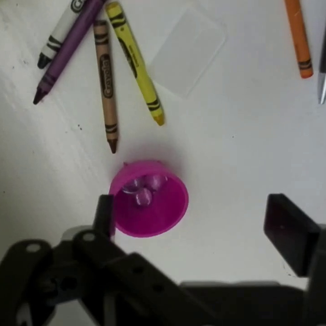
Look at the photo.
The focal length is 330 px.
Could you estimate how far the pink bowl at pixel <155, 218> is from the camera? 25.8 centimeters, roughly.
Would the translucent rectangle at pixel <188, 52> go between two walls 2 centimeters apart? No.
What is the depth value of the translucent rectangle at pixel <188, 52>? I'd estimate 22.4 centimeters.
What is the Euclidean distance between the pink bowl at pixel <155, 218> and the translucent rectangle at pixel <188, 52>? Looks like 12.4 centimeters.
